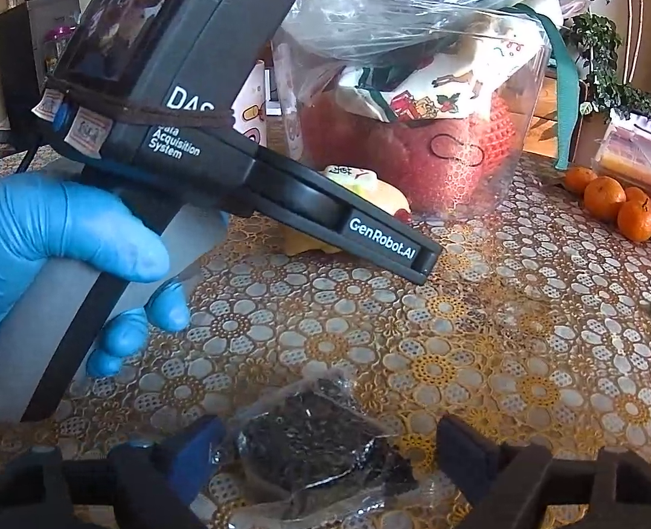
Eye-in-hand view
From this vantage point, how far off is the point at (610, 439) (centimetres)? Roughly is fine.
15 cm
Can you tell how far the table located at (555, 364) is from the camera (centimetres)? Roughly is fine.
19 cm
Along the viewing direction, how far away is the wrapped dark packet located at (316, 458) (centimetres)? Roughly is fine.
13 cm
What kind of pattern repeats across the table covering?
Floral
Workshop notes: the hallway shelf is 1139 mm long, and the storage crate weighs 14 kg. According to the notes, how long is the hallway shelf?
The hallway shelf is 1139 mm long.
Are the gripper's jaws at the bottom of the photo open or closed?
Open
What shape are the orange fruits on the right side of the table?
The orange fruits are round.
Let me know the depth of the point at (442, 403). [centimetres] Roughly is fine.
17 cm
